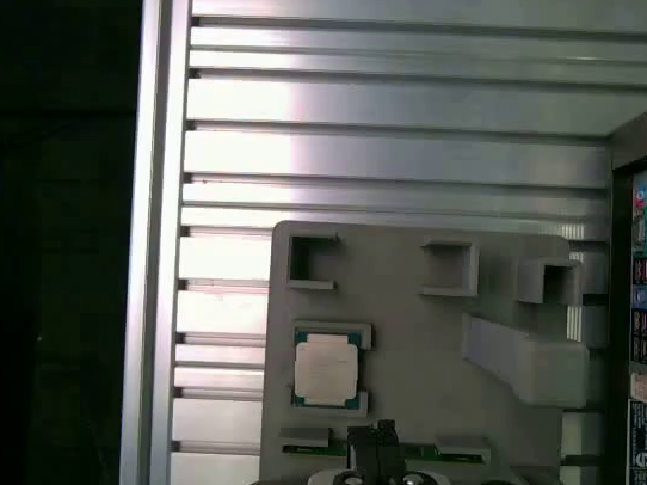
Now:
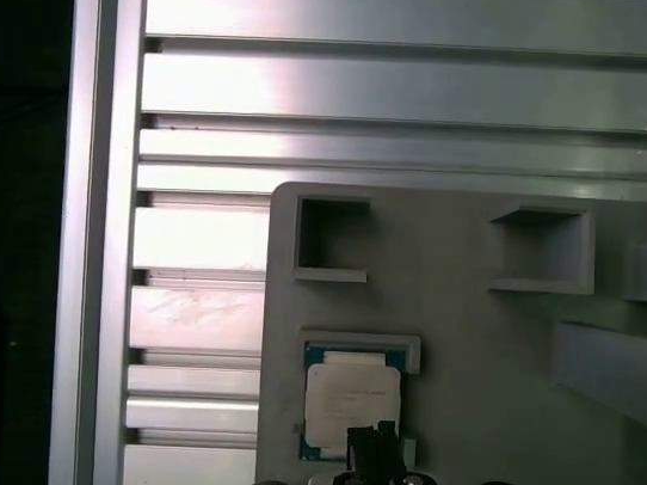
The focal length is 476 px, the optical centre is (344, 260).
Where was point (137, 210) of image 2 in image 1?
[181, 239]
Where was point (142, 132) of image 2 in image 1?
[184, 185]
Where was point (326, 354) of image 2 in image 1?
[308, 336]
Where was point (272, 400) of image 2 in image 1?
[273, 368]
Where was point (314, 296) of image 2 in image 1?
[301, 298]
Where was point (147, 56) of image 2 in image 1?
[187, 133]
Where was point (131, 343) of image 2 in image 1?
[177, 330]
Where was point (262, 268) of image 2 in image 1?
[266, 278]
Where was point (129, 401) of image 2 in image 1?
[176, 369]
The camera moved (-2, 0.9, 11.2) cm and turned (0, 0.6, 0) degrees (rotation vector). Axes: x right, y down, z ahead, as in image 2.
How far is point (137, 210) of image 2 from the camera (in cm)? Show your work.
Match in image 1: (181, 239)
Lens distortion: small
Corrected for the turn = (181, 239) rotated by (0, -0.6, 0) degrees = (175, 239)
Parallax in x = 175 − 137 = 38 px
Pixels from centre = 175 − 344 = -169 px
Depth = (focal length × move right − pixels from centre × move ahead) / parallax = (476 × (-2) − (-169) × 11.2) / 38 = (-952 − (-1892.8)) / 38 = 940.8 / 38 = 24.8 cm
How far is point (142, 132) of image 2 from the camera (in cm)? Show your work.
Match in image 1: (184, 185)
Lens distortion: small
Corrected for the turn = (184, 185) rotated by (0, -0.6, 0) degrees = (178, 185)
Parallax in y = 185 − 132 = 53 px
Pixels from centre = 185 − 260 = -75 px
Depth = (focal length × move down − pixels from centre × move ahead) / parallax = (476 × 0.9 − (-75) × 11.2) / 53 = (428.4 − (-840)) / 53 = 1268.4 / 53 = 23.9 cm
